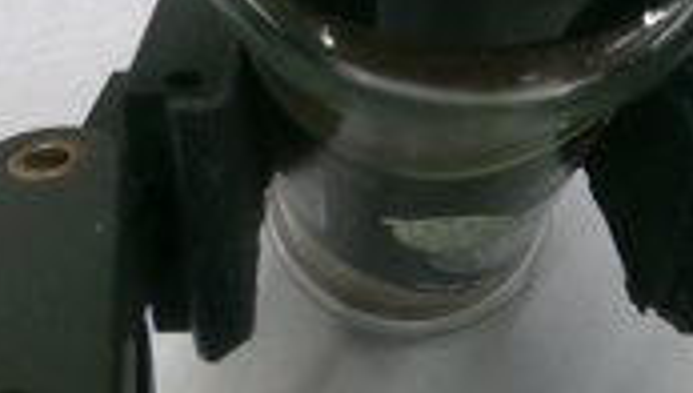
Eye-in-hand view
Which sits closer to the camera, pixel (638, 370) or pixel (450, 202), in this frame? pixel (450, 202)
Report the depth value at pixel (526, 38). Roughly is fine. 5 centimeters
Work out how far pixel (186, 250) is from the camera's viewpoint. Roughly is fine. 7 centimeters
